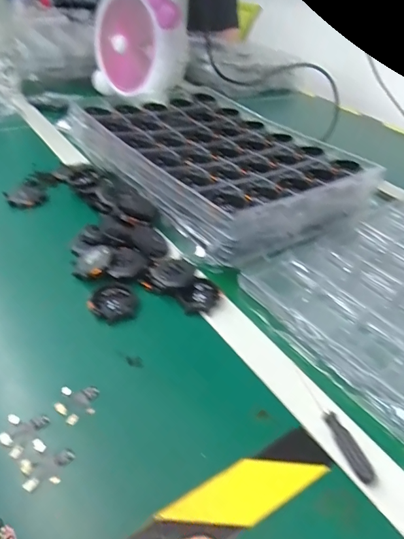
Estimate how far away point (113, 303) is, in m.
0.447
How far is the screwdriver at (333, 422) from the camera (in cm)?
36.1
